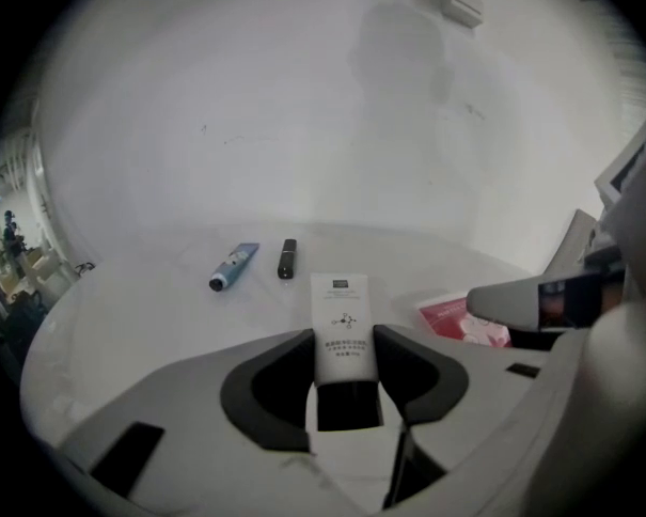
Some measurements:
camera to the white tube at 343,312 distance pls 0.106 m
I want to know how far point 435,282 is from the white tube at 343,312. 0.195 m
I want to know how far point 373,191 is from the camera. 0.302 m
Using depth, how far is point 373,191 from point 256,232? 0.249 m
